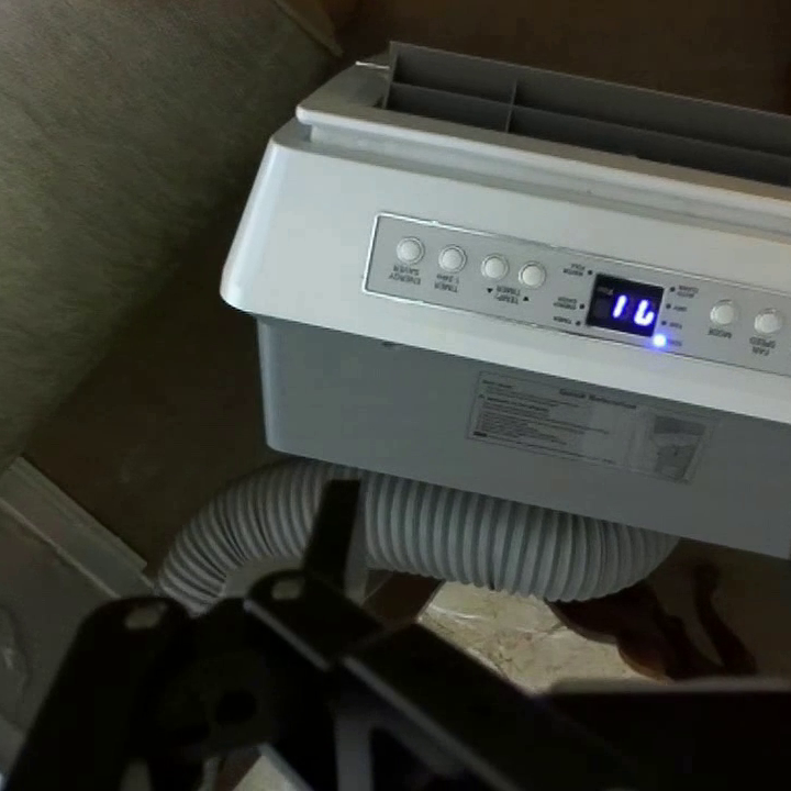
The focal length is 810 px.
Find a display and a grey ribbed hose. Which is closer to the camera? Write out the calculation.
Display: pixel (626, 300), depth ≈ 47.6 cm
Grey ribbed hose: pixel (445, 534), depth ≈ 79.7 cm
Depths: 47.6 < 79.7
Answer: display
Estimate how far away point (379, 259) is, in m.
0.485
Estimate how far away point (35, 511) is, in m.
1.539
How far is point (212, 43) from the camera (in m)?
0.582
